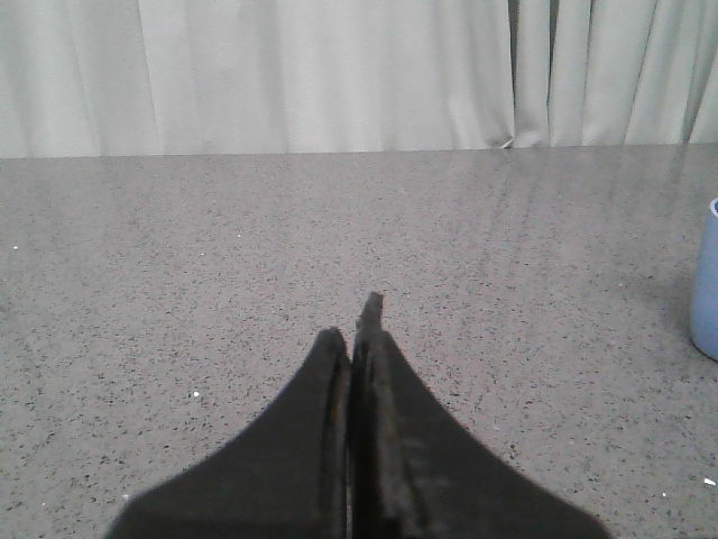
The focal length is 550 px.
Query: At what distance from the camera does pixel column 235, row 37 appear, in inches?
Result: Roughly 29.2 inches
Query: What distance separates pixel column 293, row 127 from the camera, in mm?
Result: Roughly 816 millimeters
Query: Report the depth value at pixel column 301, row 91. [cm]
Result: Roughly 79.5 centimeters
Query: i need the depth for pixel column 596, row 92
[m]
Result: Roughly 0.825 meters
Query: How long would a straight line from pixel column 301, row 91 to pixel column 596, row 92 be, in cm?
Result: Roughly 43.7 centimeters
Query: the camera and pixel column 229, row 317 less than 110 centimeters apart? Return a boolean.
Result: True
